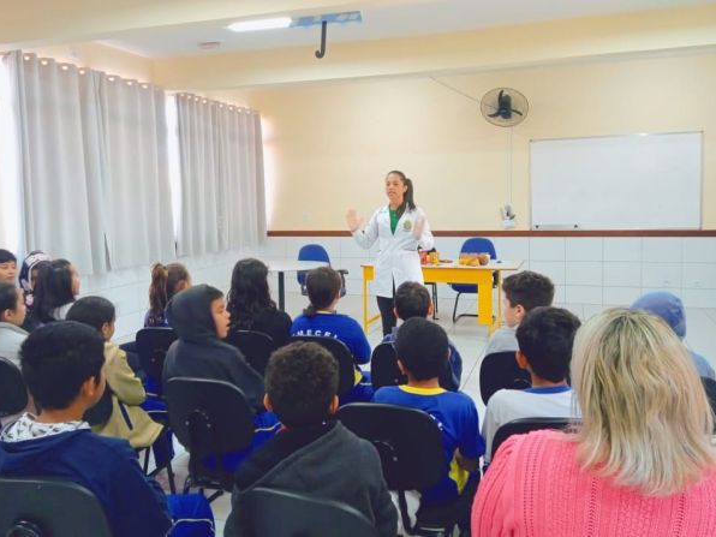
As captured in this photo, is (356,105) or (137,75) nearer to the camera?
(137,75)

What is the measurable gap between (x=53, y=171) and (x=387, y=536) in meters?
4.73

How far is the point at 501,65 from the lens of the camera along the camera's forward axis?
18.4 feet

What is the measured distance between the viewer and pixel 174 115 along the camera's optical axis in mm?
6761

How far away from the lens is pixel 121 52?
6080 mm

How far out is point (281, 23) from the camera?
5.10 m

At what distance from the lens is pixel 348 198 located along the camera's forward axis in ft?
27.8

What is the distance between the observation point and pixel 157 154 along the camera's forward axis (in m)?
6.36

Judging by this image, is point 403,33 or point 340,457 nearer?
point 340,457

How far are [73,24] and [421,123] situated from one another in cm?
456

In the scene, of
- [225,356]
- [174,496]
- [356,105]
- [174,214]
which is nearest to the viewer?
[174,496]

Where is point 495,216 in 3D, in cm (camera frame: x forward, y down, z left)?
(780, -64, -170)

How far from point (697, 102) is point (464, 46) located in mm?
3077

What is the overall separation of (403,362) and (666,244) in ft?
20.3

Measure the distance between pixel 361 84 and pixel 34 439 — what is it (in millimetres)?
7412

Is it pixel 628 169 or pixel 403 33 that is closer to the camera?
pixel 403 33

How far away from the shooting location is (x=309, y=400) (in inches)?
56.6

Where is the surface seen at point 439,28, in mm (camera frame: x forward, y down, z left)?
(5622, -2148, -724)

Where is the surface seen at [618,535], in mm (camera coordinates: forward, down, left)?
(932, 393, -383)

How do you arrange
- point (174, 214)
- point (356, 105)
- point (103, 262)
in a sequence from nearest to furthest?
point (103, 262)
point (174, 214)
point (356, 105)

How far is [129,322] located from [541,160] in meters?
5.00

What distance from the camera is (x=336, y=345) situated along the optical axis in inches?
108

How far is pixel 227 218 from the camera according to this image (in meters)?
7.72
